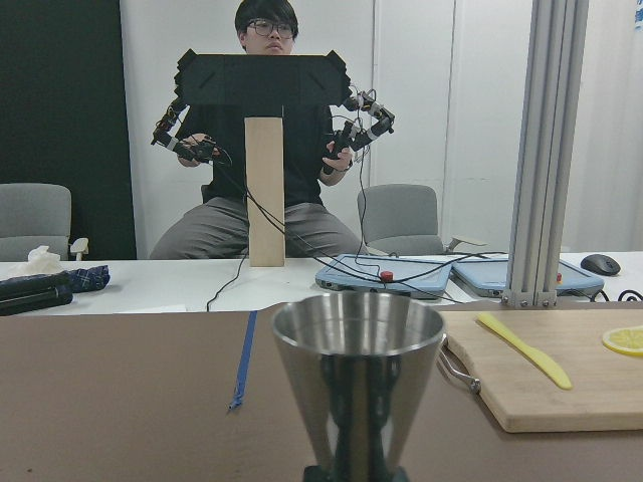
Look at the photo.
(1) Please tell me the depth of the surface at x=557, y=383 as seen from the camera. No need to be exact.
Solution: The camera is 43 cm from the surface at x=557, y=383.
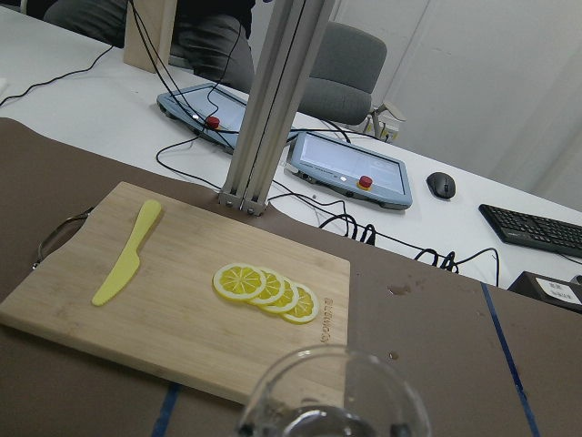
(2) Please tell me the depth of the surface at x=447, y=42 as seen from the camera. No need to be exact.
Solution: The camera is 224 cm from the surface at x=447, y=42.
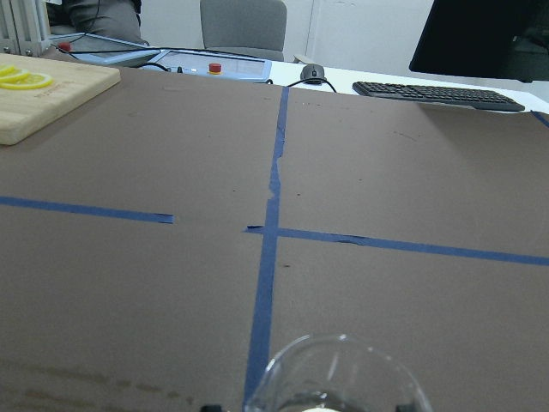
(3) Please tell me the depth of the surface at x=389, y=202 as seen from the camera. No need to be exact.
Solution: The camera is 34 cm from the surface at x=389, y=202.
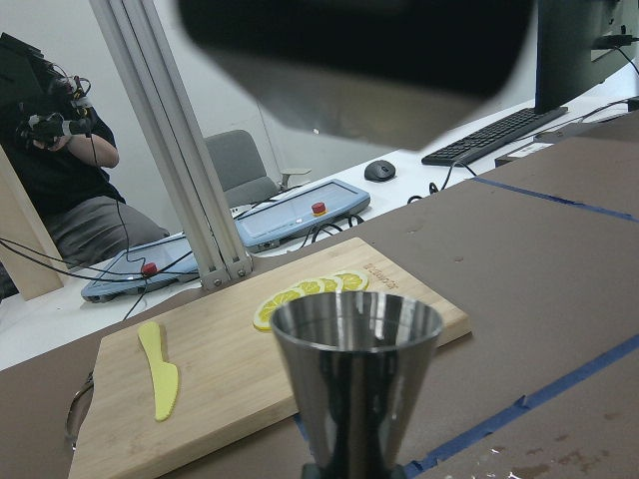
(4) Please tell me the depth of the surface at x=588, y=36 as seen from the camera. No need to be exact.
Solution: The camera is 86 cm from the surface at x=588, y=36.
